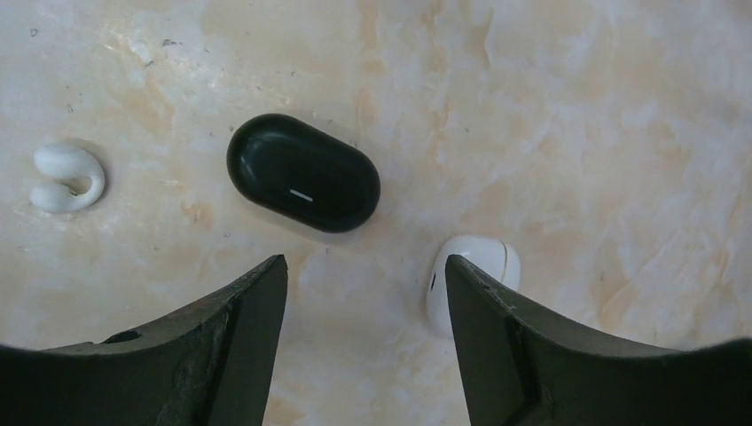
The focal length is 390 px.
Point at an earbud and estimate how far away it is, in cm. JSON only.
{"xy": [64, 161], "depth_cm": 14.5}
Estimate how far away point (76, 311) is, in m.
0.167
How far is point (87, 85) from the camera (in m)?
0.151
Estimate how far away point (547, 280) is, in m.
0.225
